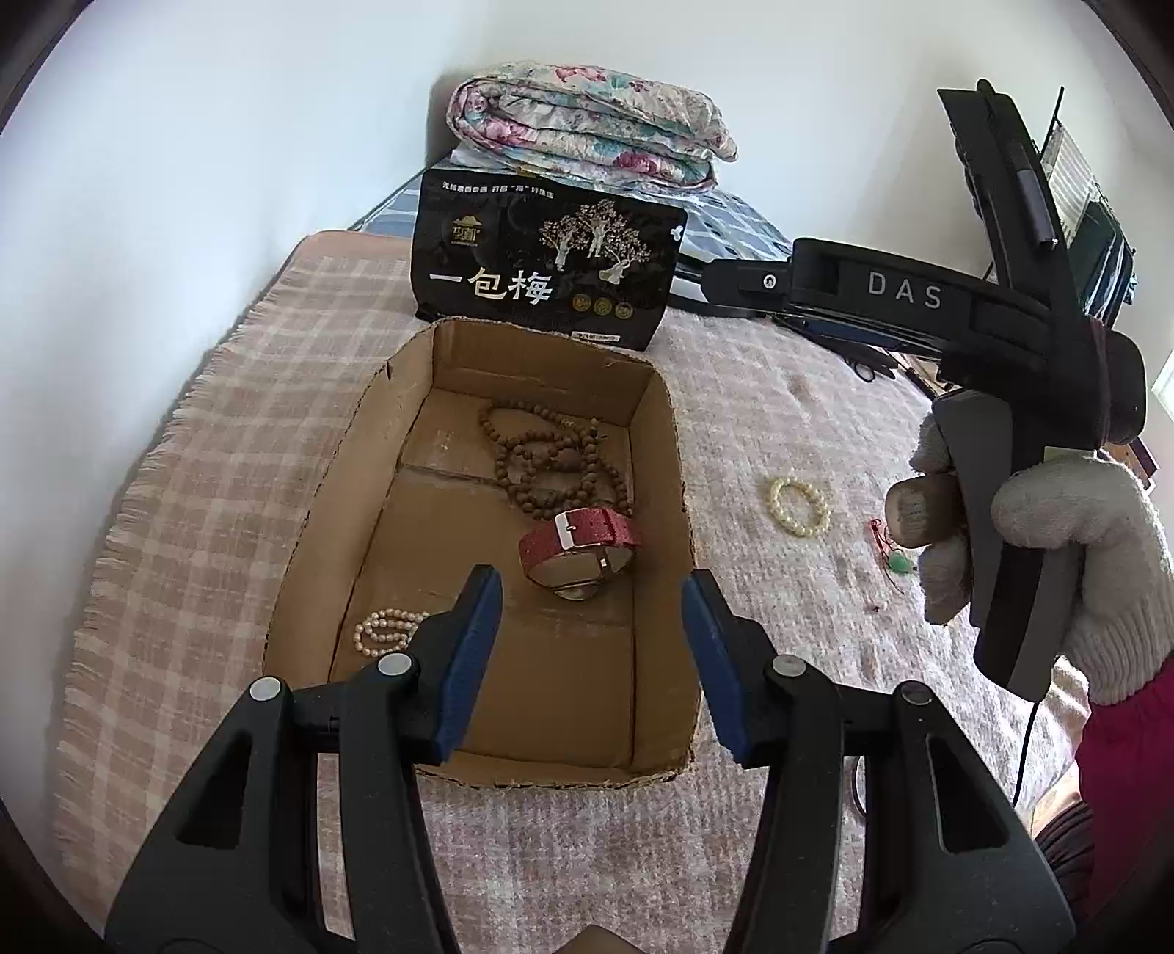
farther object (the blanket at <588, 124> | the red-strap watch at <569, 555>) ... blanket
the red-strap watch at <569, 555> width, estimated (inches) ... 2.2
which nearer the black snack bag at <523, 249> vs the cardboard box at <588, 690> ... cardboard box
